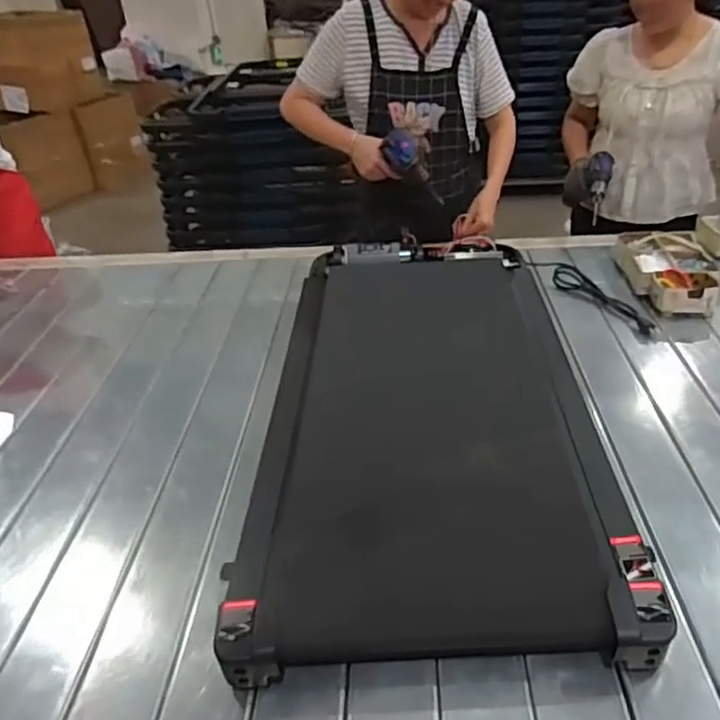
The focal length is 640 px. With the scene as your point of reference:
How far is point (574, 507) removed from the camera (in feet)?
2.582

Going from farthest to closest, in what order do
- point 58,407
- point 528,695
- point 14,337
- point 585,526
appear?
point 14,337
point 58,407
point 585,526
point 528,695

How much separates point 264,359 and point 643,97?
124.2 centimetres

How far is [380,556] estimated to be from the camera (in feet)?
2.487

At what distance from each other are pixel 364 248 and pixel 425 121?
14.34 inches

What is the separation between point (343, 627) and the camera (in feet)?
2.322

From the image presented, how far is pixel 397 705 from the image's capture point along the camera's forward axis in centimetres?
67.0

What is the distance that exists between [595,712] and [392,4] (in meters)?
1.537

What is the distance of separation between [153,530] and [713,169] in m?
1.774

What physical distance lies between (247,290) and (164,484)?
71.6 cm

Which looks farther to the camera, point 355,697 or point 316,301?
point 316,301

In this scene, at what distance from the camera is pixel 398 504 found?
79.8 cm

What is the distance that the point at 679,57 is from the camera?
1679 mm

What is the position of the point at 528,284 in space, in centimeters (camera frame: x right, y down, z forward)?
(36.6, -16.1, 136.8)

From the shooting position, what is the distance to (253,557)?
0.768 m

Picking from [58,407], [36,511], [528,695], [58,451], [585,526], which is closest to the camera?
[528,695]

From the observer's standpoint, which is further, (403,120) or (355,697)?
(403,120)

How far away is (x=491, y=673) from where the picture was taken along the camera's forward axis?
69.0 centimetres

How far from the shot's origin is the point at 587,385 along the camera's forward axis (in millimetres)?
1182

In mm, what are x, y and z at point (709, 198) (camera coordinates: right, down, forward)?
(1029, -475, 1829)

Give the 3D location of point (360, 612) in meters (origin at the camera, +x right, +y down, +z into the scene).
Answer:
(0.002, 0.290, 0.719)

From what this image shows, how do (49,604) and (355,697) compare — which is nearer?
(355,697)

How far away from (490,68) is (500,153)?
0.205m
